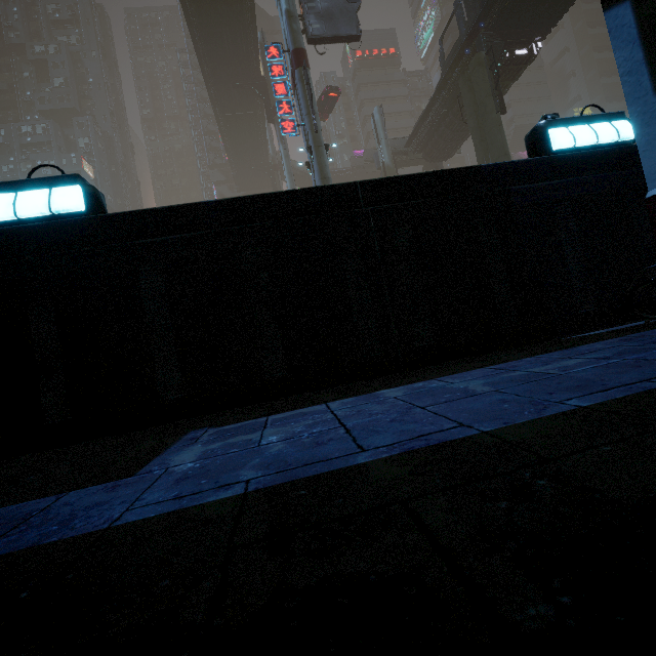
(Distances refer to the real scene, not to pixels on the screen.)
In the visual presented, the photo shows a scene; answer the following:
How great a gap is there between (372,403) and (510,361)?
131cm

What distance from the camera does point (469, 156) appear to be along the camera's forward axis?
209 feet

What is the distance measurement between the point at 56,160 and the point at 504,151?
217 feet

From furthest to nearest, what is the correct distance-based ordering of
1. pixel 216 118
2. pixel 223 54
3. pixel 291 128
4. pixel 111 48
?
pixel 111 48
pixel 216 118
pixel 223 54
pixel 291 128

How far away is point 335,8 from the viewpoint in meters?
19.4

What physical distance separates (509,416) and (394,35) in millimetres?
80966

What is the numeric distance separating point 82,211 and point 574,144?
515cm

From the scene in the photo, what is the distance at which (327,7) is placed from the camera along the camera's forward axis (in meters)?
19.3

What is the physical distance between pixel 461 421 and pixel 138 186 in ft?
262

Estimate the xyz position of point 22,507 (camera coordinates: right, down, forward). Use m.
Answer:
(-1.27, 0.75, 1.36)

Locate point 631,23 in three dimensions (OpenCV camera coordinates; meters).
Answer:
(2.52, -2.53, 2.72)

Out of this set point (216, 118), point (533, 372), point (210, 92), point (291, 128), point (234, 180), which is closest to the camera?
point (533, 372)

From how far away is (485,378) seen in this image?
2111 mm

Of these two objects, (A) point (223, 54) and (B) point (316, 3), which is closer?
(B) point (316, 3)

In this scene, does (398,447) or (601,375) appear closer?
(398,447)

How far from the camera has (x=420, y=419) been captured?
58.3 inches

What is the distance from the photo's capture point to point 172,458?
65.7 inches

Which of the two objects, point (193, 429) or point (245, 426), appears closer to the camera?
point (245, 426)

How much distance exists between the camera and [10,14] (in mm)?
55156

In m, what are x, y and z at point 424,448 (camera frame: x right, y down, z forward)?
(0.33, 0.41, 1.13)

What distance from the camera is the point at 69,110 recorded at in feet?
183

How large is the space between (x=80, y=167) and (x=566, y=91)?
105067 millimetres

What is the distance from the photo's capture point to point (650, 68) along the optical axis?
2.66m
